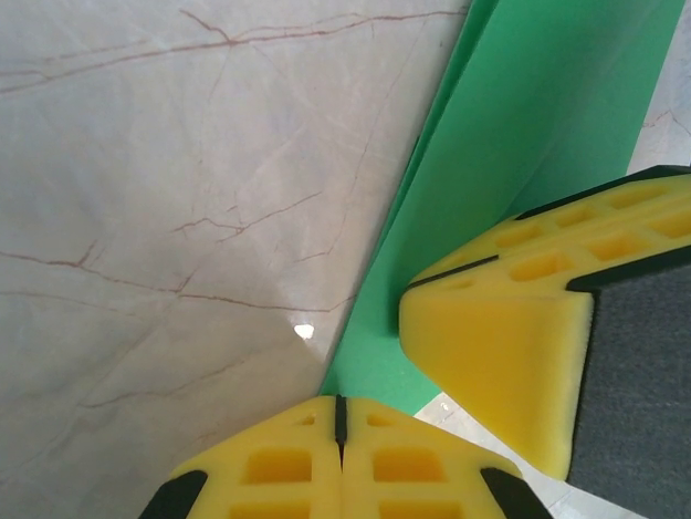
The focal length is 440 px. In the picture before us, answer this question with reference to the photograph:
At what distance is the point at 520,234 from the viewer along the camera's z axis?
0.100 meters

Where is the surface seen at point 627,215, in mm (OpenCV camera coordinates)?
(54, -8, 83)

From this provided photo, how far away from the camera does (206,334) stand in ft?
0.242

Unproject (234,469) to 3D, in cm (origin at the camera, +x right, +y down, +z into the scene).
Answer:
(-1.6, 3.1, 6.4)

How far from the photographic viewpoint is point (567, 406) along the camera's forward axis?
69 mm

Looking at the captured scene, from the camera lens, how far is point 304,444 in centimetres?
7.1

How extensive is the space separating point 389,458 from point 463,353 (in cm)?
2.4

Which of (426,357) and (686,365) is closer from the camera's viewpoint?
(686,365)

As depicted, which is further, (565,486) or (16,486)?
(565,486)

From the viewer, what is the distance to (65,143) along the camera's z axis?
5.6cm

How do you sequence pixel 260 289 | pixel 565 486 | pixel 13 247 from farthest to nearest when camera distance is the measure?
1. pixel 565 486
2. pixel 260 289
3. pixel 13 247

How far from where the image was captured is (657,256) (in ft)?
0.210

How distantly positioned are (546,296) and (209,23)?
0.214ft

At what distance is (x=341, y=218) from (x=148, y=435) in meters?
0.051

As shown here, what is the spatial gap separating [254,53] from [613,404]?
0.078 meters

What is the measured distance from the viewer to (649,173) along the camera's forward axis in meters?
0.099

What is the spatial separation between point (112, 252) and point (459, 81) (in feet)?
0.250

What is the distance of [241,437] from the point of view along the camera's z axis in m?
0.072

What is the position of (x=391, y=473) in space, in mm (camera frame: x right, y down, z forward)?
(8, 36, 73)

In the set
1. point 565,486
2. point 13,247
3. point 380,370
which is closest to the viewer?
point 13,247

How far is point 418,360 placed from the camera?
9.2 cm

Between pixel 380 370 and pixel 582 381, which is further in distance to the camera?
pixel 380 370

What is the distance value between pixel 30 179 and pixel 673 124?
0.205 meters
